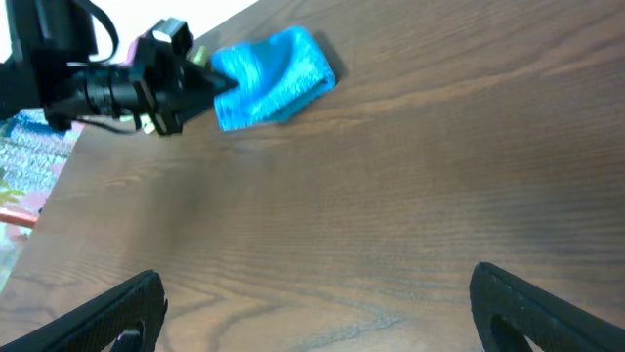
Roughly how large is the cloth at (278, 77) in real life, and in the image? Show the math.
Physical size ≈ 13.3 cm
Opposite edges: (215, 97), (327, 62)
Size in pixels = √((327 − 215)² + (97 − 62)²) = 117 px
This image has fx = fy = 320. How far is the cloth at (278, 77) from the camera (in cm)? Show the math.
Depth = focal length × physical size ÷ size in pixels = 320 × 13.3 ÷ 117 = 36.4 cm
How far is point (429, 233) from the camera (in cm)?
23.8
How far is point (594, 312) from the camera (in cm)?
17.1
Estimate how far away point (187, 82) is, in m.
0.36
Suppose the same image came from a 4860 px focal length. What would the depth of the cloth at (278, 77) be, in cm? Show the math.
Depth = focal length × physical size ÷ size in pixels = 4860 × 13.3 ÷ 117 = 552.5 cm
